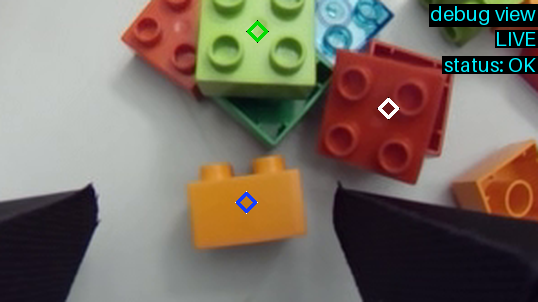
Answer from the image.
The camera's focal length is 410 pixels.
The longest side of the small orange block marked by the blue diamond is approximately 1.3 inches.
